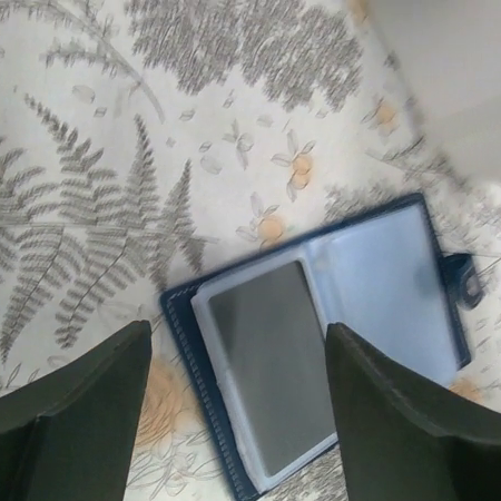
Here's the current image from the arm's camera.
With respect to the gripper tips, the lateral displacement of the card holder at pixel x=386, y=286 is 2.9 inches right.
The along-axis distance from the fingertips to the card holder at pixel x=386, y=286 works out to 2.7 inches.
